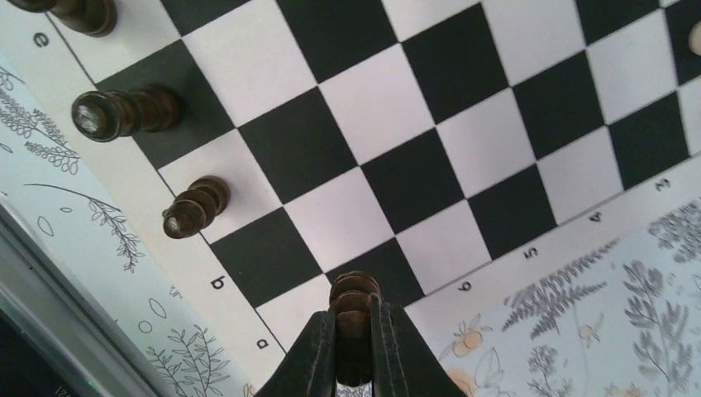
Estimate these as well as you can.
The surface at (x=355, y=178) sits 15.4 cm from the camera.
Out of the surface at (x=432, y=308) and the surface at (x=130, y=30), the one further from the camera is the surface at (x=432, y=308).
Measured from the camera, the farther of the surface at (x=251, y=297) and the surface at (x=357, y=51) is the surface at (x=251, y=297).
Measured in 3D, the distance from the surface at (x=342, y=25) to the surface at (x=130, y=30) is 7.8 cm.
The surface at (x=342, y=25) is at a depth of 13.7 cm.
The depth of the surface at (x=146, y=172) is 14.2 cm.
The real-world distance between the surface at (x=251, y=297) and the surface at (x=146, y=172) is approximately 7.0 cm.
